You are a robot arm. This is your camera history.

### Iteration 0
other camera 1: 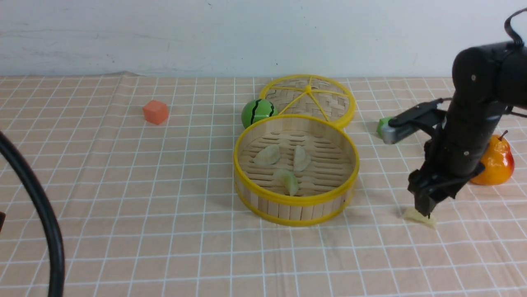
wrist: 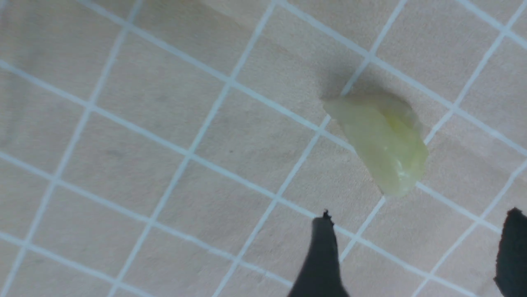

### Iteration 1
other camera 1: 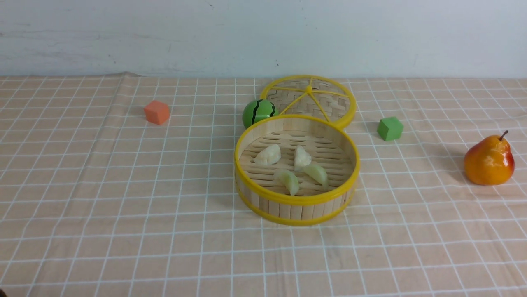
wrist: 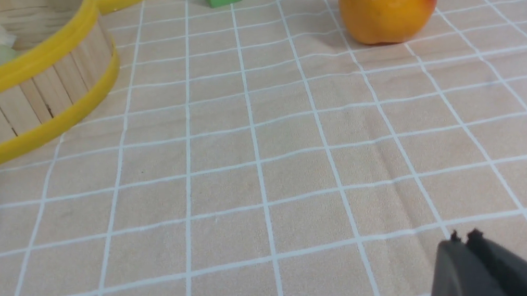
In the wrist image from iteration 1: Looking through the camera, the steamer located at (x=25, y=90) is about 344 mm away.
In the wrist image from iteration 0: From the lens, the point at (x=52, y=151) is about 173 mm away.
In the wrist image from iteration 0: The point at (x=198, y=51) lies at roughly 165 mm from the camera.
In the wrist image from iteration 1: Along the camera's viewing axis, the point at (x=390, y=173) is 301 mm out.
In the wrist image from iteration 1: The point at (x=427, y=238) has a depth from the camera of 262 mm.
